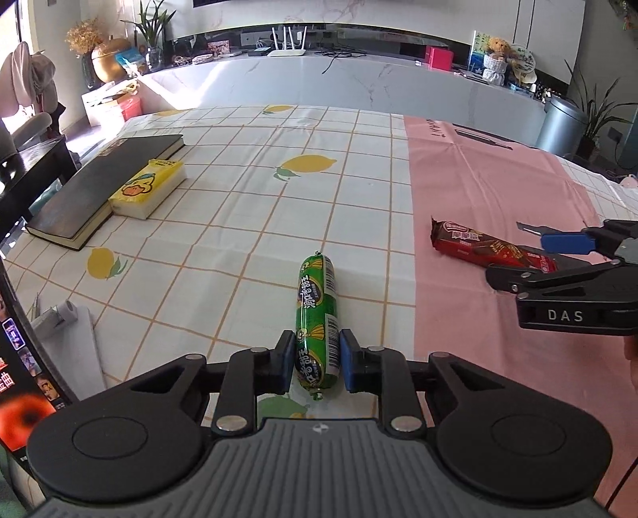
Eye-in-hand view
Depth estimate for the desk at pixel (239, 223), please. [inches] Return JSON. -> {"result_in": 9.3}
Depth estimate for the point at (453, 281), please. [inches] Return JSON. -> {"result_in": 7.9}
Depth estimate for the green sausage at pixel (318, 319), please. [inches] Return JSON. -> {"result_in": 5.8}
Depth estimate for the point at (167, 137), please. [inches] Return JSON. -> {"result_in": 13.1}
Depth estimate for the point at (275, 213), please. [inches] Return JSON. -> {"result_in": 9.7}
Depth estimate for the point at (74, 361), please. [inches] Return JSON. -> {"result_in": 5.5}
